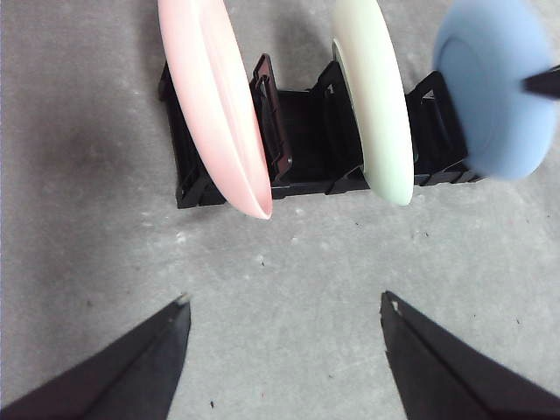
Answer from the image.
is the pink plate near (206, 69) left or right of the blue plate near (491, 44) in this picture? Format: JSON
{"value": "left"}

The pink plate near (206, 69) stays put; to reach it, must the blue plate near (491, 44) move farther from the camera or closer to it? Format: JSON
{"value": "closer"}

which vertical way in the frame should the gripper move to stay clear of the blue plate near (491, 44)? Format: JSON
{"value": "down"}

